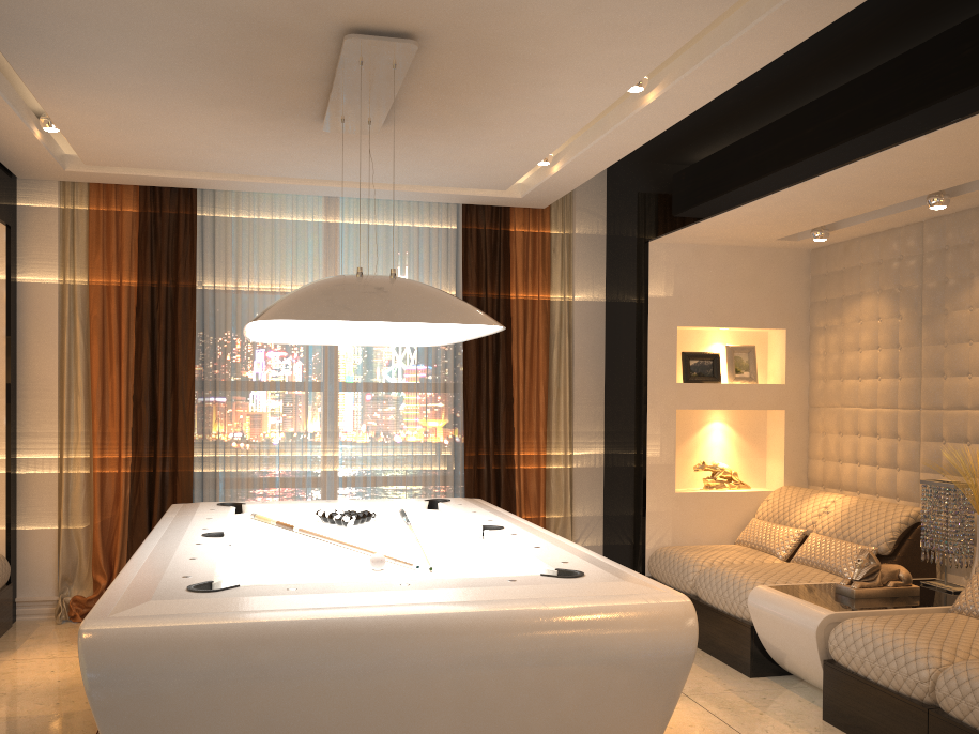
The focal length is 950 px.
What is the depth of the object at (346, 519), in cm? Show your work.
Opposite edges: (319, 517), (375, 515)
Actual span: about 26.2 cm
Apparent span = sqrt((375 - 319)^2 + (517 - 515)^2) = 56 px
Depth = focal length * actual span / apparent span = 950 * 26.2 / 56 = 444.5 cm
